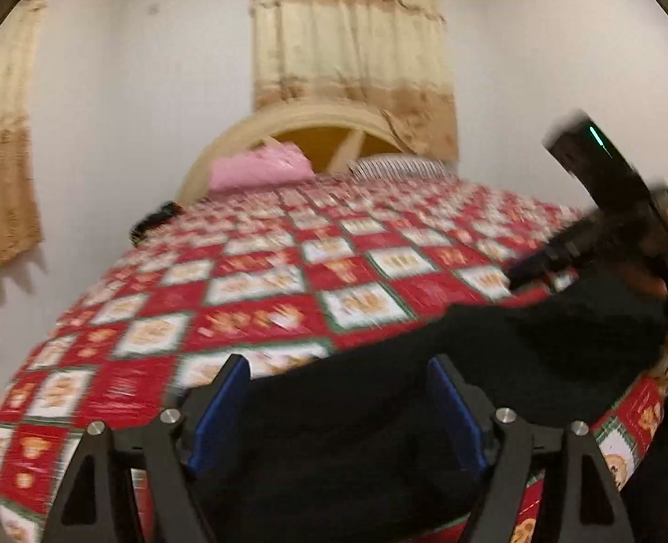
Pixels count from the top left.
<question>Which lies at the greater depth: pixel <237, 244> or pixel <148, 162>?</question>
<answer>Pixel <148, 162>.</answer>
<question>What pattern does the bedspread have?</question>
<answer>It has a patchwork of red and white squares with green edging and small teddy bear pictures.</answer>
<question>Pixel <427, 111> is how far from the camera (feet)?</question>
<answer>5.7 feet.</answer>
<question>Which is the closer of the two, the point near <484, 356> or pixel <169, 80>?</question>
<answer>The point near <484, 356>.</answer>
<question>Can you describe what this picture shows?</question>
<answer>A gripper with blue-padded fingers is held near a black cloth on a bed with a patterned cover, while a blurry dark device is visible on the right and pillows lie by the headboard.</answer>
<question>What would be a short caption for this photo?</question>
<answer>Gripper over dark cloth on a bed</answer>
